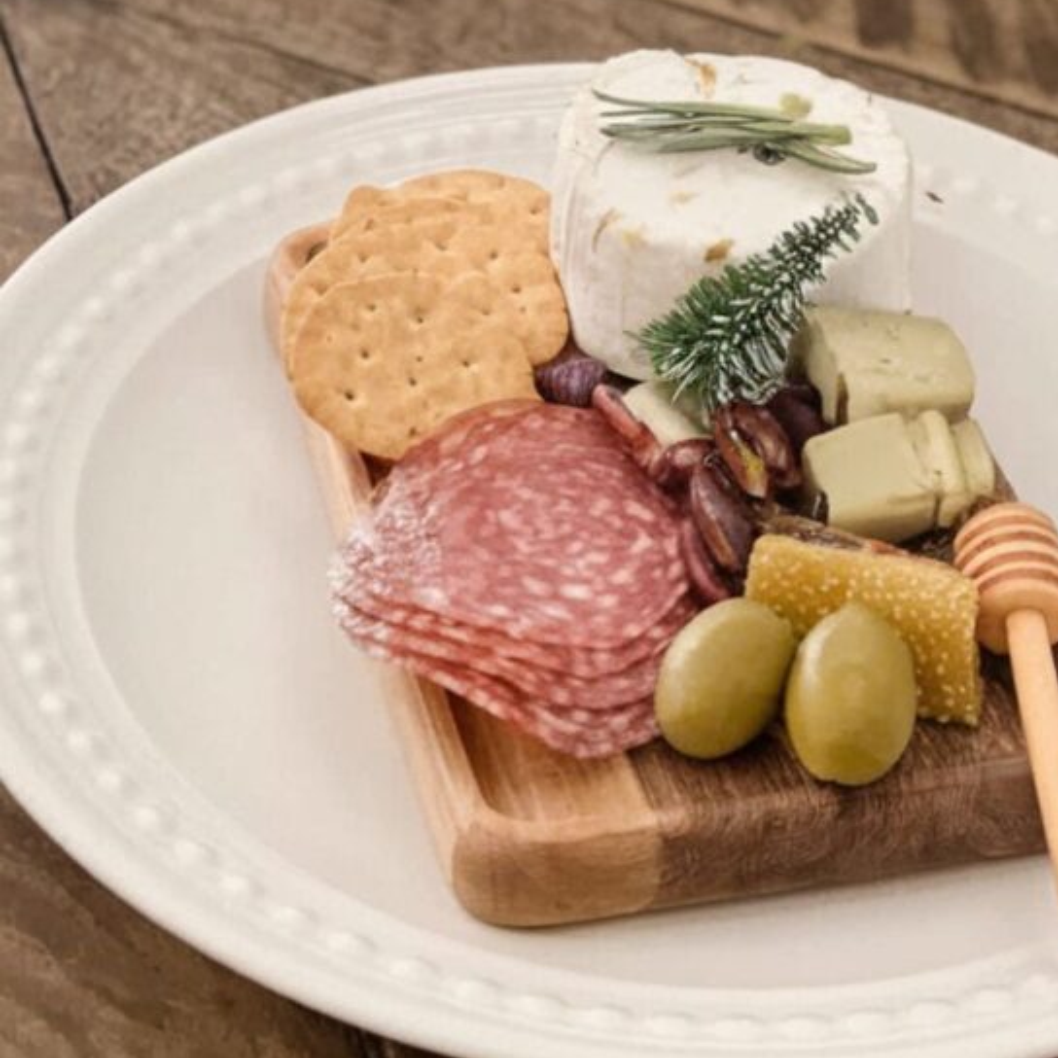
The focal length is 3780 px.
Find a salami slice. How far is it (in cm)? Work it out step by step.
Pixel: (524, 574)
Edges: (397, 465), (652, 681)
Size in the image = √((652 - 397)² + (681 - 465)²) = 334 px
Physical size ≈ 6.5 cm
Distance = focal length · physical size / size in the image = 3780 · 6.5 / 334 = 73.6 cm
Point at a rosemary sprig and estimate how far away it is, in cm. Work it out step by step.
Pixel: (732, 131)
Edges: (601, 115), (876, 166)
Size in the image = √((876 - 601)² + (166 - 115)²) = 280 px
Physical size ≈ 5.8 cm
Distance = focal length · physical size / size in the image = 3780 · 5.8 / 280 = 78.3 cm
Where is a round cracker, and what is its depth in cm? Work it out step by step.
Pixel: (399, 362)
Edges: (292, 364), (526, 358)
Size in the image = √((526 - 292)² + (364 - 358)²) = 234 px
Physical size ≈ 4.9 cm
Distance = focal length · physical size / size in the image = 3780 · 4.9 / 234 = 79.2 cm
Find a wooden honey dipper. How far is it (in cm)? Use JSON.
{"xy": [1029, 636], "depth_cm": 72.1}
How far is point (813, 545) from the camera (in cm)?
72.3
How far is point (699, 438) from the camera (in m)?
0.765
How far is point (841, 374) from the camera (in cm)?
76.2
